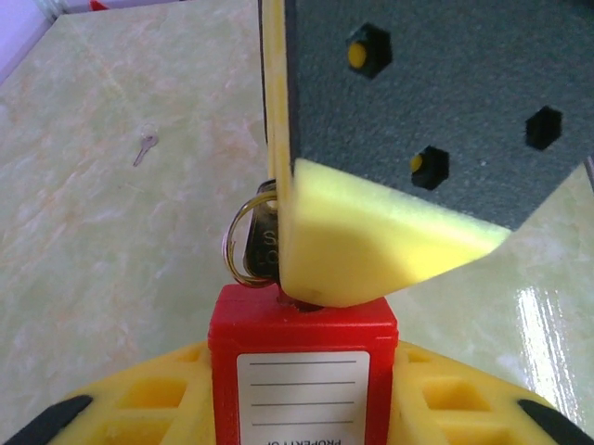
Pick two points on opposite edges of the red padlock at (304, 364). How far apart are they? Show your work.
True span ≈ 3.6 cm
Edge pixels: (212, 364), (393, 364)
Span in the image = 393 - 212 = 181 px
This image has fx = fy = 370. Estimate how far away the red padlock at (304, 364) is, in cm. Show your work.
Distance from the camera = focal length · true span / span in the image = 370 · 3.6 / 181 = 7.4 cm
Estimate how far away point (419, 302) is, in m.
0.255
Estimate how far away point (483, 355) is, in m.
0.231
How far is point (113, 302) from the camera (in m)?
0.300
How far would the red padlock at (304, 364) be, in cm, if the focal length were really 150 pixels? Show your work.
Distance from the camera = focal length · true span / span in the image = 150 · 3.6 / 181 = 3.0 cm
